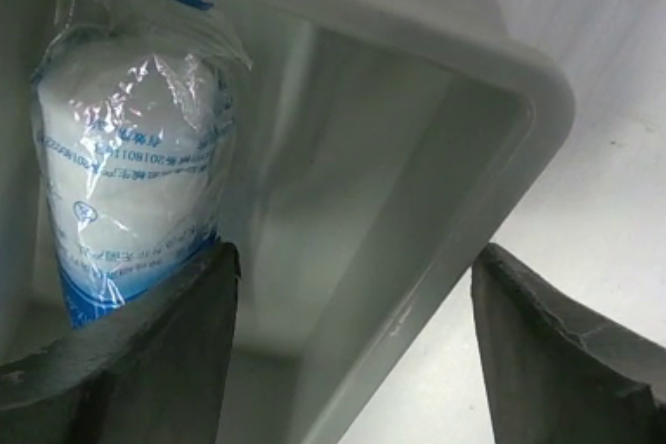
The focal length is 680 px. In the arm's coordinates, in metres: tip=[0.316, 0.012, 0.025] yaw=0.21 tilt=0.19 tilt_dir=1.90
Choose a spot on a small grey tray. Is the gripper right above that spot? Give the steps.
Small grey tray: pixel (415, 283)
Where the gripper would land: (356, 207)
Offset right in the picture ≈ 0.012 m
Offset up in the picture ≈ 0.012 m (as if seen from straight overhead; perspective puts the point's pixel below the landing spot)
Picture right, in the arm's axes = (cos(yaw), sin(yaw)) = (cos(0.21), sin(0.21)) = (0.978, 0.208)
Picture up, in the arm's axes = (-sin(yaw), cos(yaw)) = (-0.208, 0.978)
Move = offset right · picture right + offset up · picture up = 0.012 · (0.978, 0.208) + 0.012 · (-0.208, 0.978) = (0.009, 0.014) m
Target = tip + move = (0.316, 0.012) + (0.009, 0.014) = (0.325, 0.026) m
Distance to move = √(0.009² + 0.014²) = 0.017 m
Lined up (within 0.02 m)? 0.017 < 0.02, so yes
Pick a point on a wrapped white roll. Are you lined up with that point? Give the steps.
Wrapped white roll: pixel (129, 179)
Where the gripper would land: (356, 207)
Offset right in the picture ≈ -0.037 m
Offset up in the picture ≈ 0.036 m
Picture right, in the arm's axes = (cos(yaw), sin(yaw)) = (cos(0.21), sin(0.21)) = (0.978, 0.208)
Picture up, in the arm's axes = (-sin(yaw), cos(yaw)) = (-0.208, 0.978)
Move = offset right · picture right + offset up · picture up = -0.037 · (0.978, 0.208) + 0.036 · (-0.208, 0.978) = (-0.044, 0.028) m
Target = tip + move = (0.316, 0.012) + (-0.044, 0.028) = (0.272, 0.040) m
Distance to move = √((-0.044)² + 0.028²) = 0.052 m
Lined up (within 0.02 m)? 0.052 ≥ 0.02, so no
